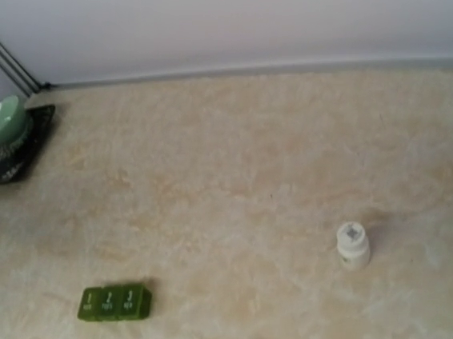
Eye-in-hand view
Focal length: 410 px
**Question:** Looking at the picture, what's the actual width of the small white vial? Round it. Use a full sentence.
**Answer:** To fit around the small white vial, the fingers should spread 0.03 m.

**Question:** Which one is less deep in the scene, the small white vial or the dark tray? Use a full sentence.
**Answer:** Of the small white vial and the dark tray, the shallower in depth is the small white vial.

